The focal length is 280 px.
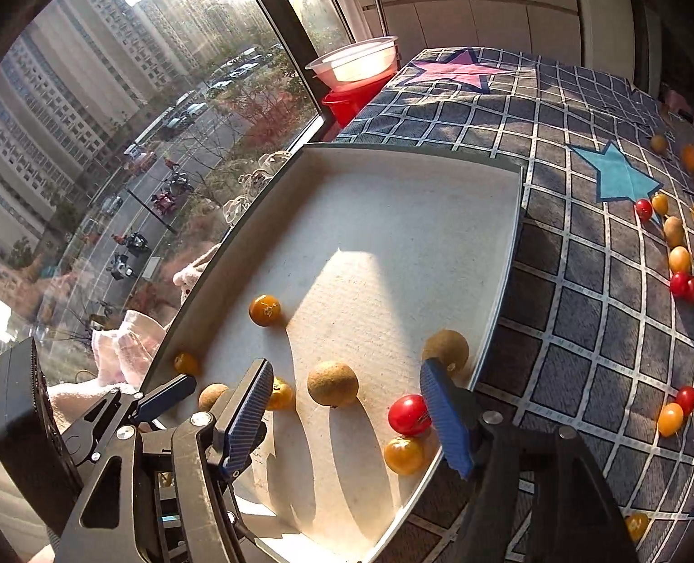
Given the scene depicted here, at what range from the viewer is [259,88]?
3.156 feet

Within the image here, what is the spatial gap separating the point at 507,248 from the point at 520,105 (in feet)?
0.75

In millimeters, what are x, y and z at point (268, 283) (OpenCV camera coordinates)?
(-64, 2, 220)

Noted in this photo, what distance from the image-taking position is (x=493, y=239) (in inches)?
6.92

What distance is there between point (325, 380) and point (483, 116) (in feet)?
1.06

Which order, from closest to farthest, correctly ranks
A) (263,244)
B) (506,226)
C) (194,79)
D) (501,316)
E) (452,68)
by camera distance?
(501,316) → (506,226) → (263,244) → (452,68) → (194,79)

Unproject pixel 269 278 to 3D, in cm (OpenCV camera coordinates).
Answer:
(-6.3, -0.3, 22.3)

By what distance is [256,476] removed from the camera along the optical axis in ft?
0.47

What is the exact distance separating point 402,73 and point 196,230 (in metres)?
0.86

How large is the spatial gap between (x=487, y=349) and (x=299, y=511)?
0.471 feet

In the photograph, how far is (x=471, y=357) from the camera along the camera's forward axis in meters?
0.14

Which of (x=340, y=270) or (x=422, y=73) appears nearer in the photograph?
(x=340, y=270)

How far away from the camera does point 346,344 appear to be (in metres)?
0.17

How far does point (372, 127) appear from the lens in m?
0.30

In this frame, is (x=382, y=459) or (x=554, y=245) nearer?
(x=382, y=459)

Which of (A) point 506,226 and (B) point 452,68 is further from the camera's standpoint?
(B) point 452,68

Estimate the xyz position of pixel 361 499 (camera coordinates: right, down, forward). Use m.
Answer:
(0.008, 0.121, 0.120)

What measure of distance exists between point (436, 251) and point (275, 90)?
125.0cm

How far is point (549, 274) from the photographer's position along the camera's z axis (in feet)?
0.50

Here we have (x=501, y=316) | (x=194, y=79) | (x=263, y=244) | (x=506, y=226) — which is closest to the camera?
(x=501, y=316)

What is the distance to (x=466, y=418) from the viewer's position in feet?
0.23

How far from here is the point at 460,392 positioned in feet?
0.28

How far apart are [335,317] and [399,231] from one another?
0.08 m
